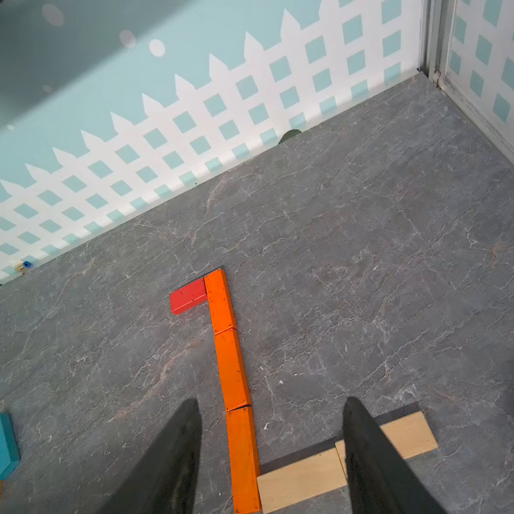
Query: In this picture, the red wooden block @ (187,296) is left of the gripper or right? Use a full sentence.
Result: Relative to the gripper, the red wooden block @ (187,296) is on the left.
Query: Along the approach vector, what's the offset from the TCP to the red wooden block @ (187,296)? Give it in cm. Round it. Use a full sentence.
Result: The forward distance from the fingertips along the gripper's axis to the red wooden block @ (187,296) is 31 cm.
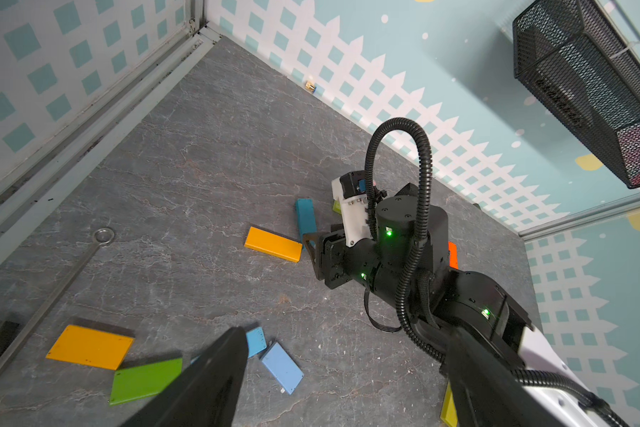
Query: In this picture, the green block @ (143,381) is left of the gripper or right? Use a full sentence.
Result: Relative to the gripper, the green block @ (143,381) is on the left.
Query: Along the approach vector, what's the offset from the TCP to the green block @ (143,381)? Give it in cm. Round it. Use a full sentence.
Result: The forward distance from the fingertips along the gripper's axis to the green block @ (143,381) is 9 cm.
